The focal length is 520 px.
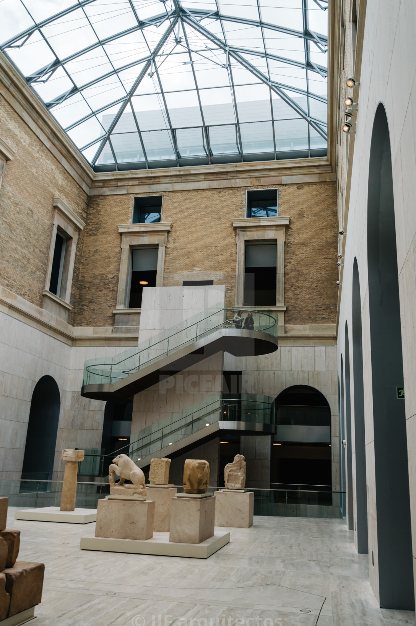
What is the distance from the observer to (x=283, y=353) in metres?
24.7

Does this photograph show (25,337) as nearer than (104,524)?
No

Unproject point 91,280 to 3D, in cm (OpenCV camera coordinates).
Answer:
(-620, -176, 2773)

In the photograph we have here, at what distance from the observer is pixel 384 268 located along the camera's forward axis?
747 centimetres

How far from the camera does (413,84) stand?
354 centimetres

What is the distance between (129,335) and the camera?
85.2ft

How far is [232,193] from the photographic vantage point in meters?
27.8

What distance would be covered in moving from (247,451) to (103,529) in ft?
45.0

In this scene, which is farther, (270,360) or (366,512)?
(270,360)

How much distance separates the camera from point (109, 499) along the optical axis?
10.7m

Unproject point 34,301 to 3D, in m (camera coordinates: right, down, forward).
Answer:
(-7.83, -0.53, 23.37)

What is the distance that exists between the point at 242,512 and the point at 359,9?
12.5 metres

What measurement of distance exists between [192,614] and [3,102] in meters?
21.1

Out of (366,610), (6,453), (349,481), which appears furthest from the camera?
(6,453)

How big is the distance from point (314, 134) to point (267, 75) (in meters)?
3.88

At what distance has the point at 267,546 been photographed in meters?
11.5

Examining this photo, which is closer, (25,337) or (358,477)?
(358,477)

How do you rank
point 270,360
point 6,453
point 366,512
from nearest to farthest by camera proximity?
point 366,512 < point 6,453 < point 270,360

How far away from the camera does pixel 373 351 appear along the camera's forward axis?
706 centimetres

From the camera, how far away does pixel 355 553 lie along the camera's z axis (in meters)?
10.9

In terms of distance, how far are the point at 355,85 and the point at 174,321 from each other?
15636mm

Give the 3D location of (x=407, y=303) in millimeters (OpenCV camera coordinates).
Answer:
(1520, -73, 3965)

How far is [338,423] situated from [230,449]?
7831mm
